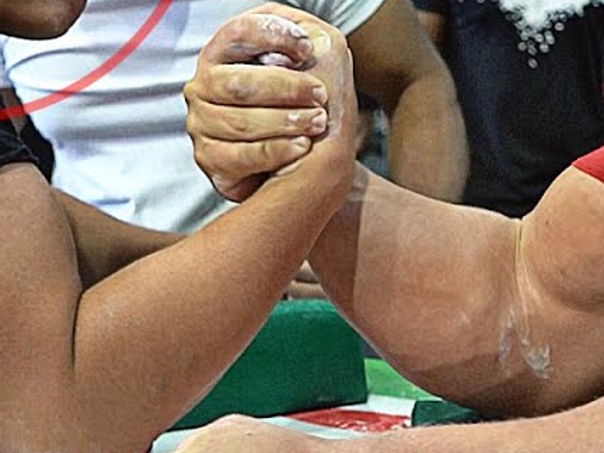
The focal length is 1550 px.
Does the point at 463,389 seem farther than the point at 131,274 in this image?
Yes

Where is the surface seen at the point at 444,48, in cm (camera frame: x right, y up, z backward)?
(41, 51, -441)

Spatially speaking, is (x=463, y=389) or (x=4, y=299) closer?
(x=4, y=299)

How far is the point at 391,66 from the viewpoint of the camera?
113 inches

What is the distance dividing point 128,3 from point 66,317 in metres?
1.31

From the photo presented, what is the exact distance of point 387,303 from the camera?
1773mm

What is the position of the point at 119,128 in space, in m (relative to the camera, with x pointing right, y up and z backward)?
(-0.31, 0.17, -2.67)

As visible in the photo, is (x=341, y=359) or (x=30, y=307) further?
(x=341, y=359)

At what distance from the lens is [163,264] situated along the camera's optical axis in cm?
148

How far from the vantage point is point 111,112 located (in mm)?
2655

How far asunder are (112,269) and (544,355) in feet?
1.68

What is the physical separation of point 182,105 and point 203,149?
1.00 metres

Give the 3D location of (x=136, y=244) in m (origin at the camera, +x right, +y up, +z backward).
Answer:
(-0.20, -0.02, -1.88)

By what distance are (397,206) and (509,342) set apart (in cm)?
20

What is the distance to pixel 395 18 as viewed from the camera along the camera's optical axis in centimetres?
283

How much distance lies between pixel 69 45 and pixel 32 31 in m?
0.94

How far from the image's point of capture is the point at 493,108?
14.0 feet

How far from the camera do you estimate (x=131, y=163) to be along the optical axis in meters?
2.67

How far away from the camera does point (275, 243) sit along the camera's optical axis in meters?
1.53

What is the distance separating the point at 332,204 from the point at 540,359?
327mm

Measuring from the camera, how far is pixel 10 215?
1391 mm
